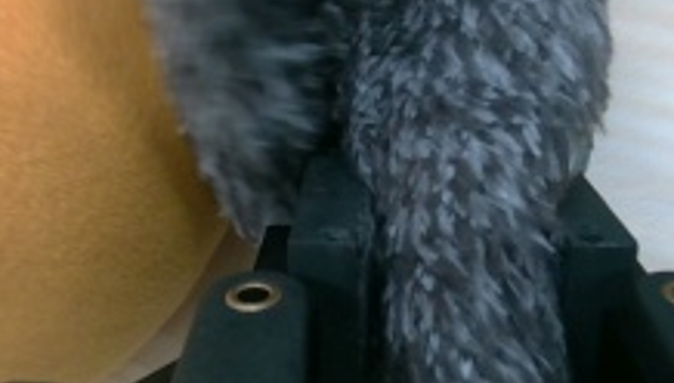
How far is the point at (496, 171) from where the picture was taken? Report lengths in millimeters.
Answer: About 74 millimeters.
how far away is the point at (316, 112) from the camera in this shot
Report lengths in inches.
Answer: 3.6 inches, roughly.
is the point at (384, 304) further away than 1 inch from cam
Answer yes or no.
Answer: Yes
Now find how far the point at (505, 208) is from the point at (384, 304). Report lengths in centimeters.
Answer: It comes to 1.7 centimeters.
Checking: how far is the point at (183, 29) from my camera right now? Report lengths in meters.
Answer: It's roughly 0.085 meters from the lens.
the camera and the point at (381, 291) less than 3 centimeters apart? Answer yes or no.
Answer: No
